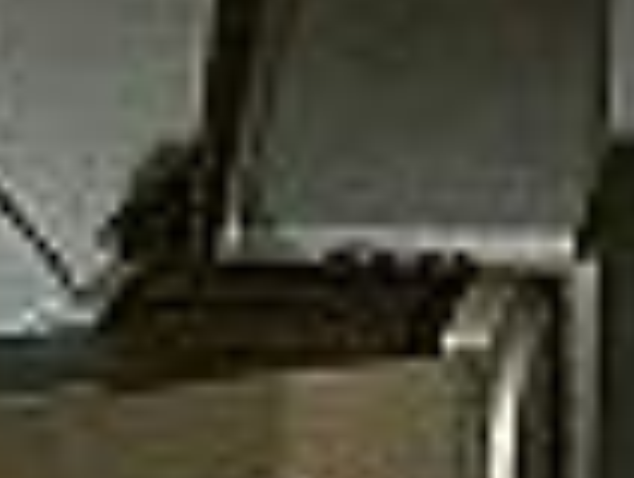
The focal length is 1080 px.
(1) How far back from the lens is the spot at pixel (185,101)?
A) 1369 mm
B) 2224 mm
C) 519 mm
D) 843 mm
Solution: C
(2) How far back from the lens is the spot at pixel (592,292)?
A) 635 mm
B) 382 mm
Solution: B
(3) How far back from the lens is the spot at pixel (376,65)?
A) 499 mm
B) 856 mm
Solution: A
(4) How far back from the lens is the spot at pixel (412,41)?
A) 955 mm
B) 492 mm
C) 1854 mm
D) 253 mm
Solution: B
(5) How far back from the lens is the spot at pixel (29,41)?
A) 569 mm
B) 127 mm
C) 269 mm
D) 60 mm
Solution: A
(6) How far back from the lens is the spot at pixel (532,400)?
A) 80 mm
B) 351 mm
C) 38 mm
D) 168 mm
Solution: B
